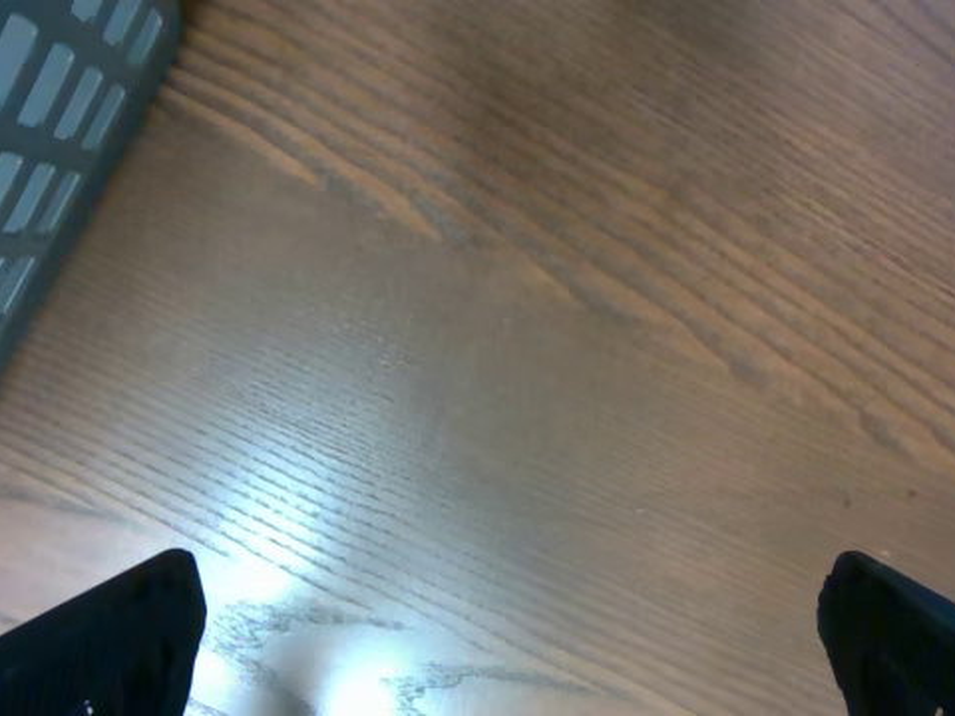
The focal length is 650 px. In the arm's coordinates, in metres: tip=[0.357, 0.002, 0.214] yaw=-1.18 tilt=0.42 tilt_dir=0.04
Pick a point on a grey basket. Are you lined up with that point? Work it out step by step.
Grey basket: at (12, 80)
Going straight down, the gripper lands at: (438, 397)
Gap right in the image ≈ -0.125 m
Gap up in the image ≈ 0.107 m
Image right, in the arm's axes = (cos(yaw), sin(yaw)) = (cos(-1.18), sin(-1.18)) = (0.381, -0.925)
Image up, in the arm's axes = (-sin(yaw), cos(yaw)) = (0.925, 0.381)
Move = gap right × image right + gap up × image up = -0.125 × (0.381, -0.925) + 0.107 × (0.925, 0.381) = (0.051, 0.156) m
Target = tip + move = (0.357, 0.002) + (0.051, 0.156) = (0.408, 0.158) m
Length of the move = √(0.051² + 0.156²) = 0.164 m
Lined up (within 0.02 m)? 0.164 ≥ 0.02, so no
